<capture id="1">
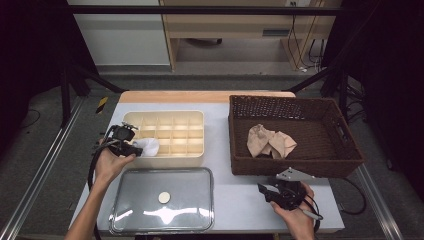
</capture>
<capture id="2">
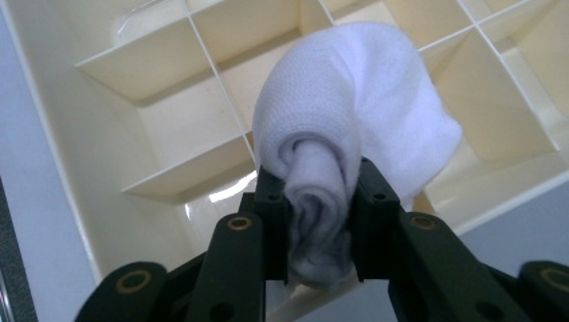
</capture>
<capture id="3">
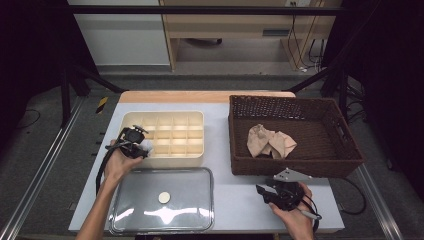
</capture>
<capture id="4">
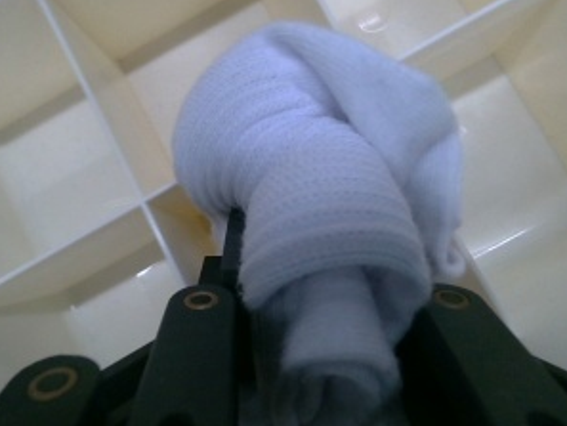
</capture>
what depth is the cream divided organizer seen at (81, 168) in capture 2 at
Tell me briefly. 0.10 metres or so.
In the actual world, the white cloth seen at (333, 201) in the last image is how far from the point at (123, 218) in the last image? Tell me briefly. It comes to 0.05 metres.
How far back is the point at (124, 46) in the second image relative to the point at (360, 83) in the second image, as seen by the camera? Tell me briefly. Roughly 0.05 metres farther from the camera.
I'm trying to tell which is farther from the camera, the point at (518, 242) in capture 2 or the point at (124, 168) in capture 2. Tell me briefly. It would be the point at (518, 242) in capture 2.
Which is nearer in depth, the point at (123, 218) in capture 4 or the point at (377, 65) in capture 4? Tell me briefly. Pretty sure it's the point at (377, 65) in capture 4.
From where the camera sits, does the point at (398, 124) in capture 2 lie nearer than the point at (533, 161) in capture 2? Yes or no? Yes.
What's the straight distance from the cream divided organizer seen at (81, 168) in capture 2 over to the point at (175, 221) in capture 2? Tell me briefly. They're about 0.06 metres apart.
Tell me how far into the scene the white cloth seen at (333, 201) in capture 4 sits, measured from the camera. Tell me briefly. Close to 0.06 metres.
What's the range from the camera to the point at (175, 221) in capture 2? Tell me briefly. The depth is 0.16 metres.
